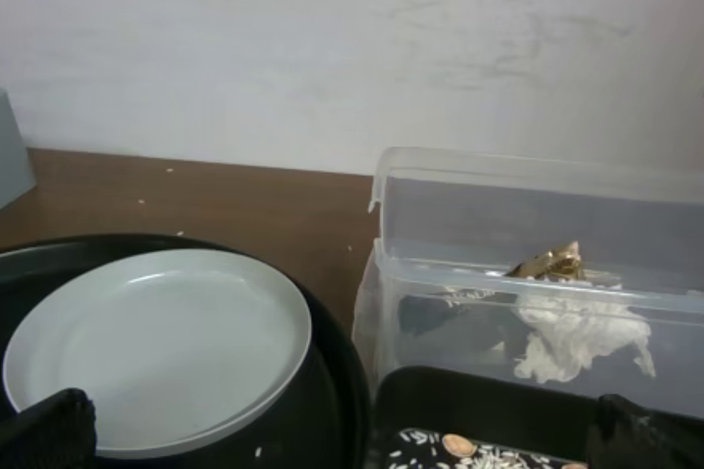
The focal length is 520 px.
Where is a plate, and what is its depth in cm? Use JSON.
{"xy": [174, 332], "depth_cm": 35.4}
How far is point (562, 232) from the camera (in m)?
0.440
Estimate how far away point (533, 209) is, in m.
0.433
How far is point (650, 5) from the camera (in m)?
0.496
